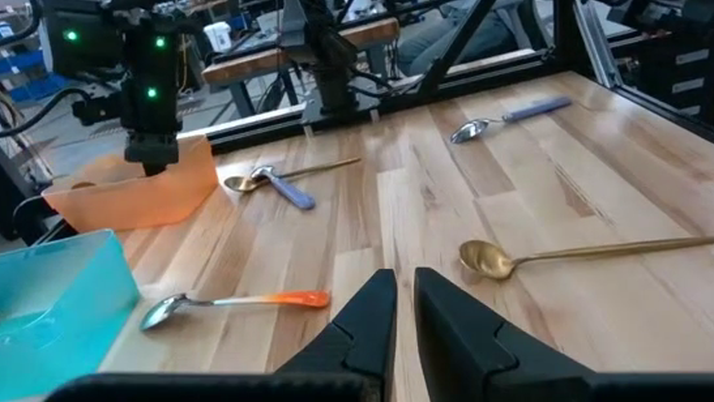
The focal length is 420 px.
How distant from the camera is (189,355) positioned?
0.310 meters

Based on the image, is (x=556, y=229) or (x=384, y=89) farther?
(x=384, y=89)

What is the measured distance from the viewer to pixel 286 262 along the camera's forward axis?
0.385m

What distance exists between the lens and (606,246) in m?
0.298

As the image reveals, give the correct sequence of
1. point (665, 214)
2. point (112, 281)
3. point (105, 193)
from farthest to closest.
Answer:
point (105, 193)
point (112, 281)
point (665, 214)

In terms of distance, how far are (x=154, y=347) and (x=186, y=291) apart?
0.213 feet

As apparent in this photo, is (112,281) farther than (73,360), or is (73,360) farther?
(112,281)

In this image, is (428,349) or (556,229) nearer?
(428,349)

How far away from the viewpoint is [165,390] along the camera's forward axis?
1.34 inches

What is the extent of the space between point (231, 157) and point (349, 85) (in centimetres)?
21.6

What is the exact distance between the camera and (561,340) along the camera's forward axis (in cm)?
24.2

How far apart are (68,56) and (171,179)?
0.155m

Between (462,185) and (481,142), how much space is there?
0.099 m

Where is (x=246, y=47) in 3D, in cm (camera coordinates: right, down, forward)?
(-47.4, -65.6, 184.2)

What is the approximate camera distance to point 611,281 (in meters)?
0.271

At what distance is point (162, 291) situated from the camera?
396 mm

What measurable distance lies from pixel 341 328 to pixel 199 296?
1.106ft

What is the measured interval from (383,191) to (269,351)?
0.218 meters

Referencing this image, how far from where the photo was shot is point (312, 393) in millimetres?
34

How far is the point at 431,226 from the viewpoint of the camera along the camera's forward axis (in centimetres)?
37.7

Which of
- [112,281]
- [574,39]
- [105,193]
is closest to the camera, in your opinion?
[112,281]

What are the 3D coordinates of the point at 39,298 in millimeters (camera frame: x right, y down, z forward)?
(-311, 95, 417)

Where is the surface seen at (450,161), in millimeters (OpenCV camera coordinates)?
(106, -45, 477)
